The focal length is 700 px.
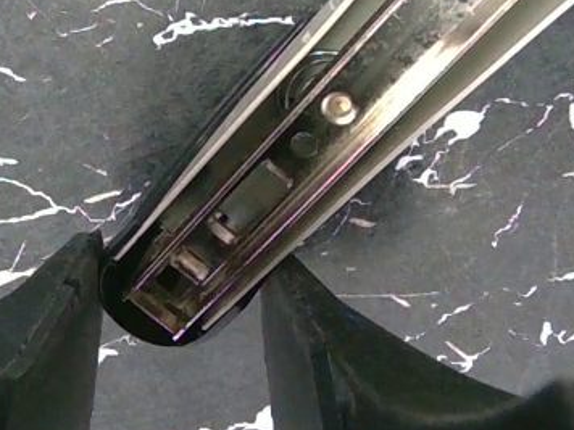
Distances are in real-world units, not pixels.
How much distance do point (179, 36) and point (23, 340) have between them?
6.9 cm

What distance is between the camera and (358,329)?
0.098 m

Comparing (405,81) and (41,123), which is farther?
(41,123)

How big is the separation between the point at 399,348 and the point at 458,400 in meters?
0.021

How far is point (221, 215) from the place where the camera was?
0.420 ft

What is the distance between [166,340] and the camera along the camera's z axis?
0.140 meters

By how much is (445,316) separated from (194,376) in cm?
6.3

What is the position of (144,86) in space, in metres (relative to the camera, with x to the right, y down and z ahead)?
(-0.029, -0.026, 0.137)

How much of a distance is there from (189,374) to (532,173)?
0.306ft

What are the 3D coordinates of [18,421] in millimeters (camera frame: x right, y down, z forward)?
(-27, 21, 68)

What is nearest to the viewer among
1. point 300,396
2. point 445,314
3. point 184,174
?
point 300,396

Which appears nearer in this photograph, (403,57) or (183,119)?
(403,57)

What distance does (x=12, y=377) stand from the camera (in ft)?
0.240

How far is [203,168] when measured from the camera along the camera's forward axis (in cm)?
12.3

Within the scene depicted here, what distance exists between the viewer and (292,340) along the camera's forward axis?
97 millimetres

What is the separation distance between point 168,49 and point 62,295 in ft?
0.178

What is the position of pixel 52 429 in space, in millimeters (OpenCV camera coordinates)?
(-29, 26, 84)

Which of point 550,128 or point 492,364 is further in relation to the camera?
point 492,364

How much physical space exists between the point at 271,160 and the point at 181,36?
0.105 ft

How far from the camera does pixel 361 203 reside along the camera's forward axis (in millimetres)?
146

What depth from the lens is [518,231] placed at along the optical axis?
0.479 ft

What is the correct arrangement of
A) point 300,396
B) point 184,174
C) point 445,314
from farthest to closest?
1. point 445,314
2. point 184,174
3. point 300,396

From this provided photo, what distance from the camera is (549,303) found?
0.154 m
